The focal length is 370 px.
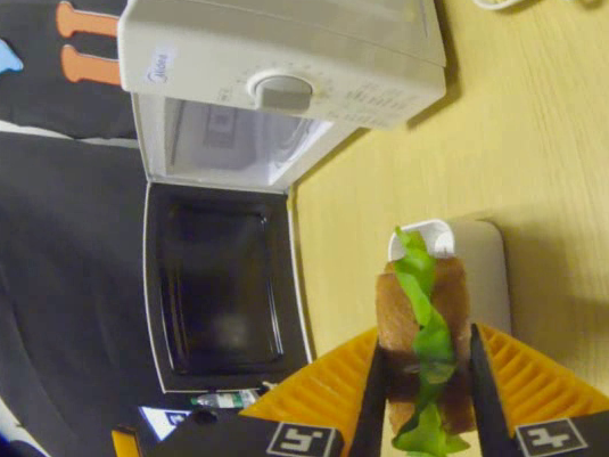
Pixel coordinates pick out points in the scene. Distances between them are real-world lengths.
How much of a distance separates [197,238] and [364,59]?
1.340 ft

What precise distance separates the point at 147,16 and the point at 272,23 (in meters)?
0.078

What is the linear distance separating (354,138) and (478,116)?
0.190 meters

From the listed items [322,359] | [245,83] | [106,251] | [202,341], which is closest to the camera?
[322,359]

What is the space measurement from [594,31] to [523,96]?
72mm

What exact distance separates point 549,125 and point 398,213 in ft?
0.557

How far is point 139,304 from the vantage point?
1.275 meters

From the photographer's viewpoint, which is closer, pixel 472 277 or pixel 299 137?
pixel 472 277

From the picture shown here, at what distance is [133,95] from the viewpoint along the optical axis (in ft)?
0.909

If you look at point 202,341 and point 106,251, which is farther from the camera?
point 106,251

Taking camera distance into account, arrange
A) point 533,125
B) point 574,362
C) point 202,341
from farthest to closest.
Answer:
1. point 202,341
2. point 533,125
3. point 574,362

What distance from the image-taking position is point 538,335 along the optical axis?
179 mm

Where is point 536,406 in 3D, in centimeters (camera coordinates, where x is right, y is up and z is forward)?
(5.8, -6.0, 7.6)

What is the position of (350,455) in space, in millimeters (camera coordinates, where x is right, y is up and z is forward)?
(5, -63, 74)

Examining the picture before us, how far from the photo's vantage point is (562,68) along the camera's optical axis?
0.526 feet

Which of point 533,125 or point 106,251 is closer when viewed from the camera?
point 533,125

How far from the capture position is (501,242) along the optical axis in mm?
201

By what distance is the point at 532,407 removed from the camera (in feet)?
0.248

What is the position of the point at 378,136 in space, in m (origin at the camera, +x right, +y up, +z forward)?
(0.074, 0.108, 0.362)

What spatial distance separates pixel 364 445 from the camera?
0.084 m

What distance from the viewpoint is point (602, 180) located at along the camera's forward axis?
0.464 feet

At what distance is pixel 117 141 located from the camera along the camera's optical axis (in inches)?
45.02

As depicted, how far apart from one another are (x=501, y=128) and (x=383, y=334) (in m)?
0.179
